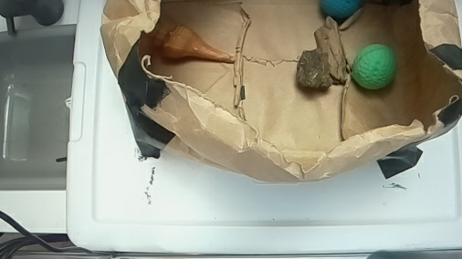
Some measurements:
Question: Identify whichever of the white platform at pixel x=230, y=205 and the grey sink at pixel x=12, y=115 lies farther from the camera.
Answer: It's the grey sink.

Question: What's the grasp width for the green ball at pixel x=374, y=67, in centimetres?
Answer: Approximately 3.8 centimetres.

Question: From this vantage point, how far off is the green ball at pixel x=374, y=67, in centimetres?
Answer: The camera is 25.8 centimetres from the green ball at pixel x=374, y=67.

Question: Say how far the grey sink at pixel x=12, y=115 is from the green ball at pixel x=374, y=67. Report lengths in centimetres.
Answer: They're about 39.5 centimetres apart.

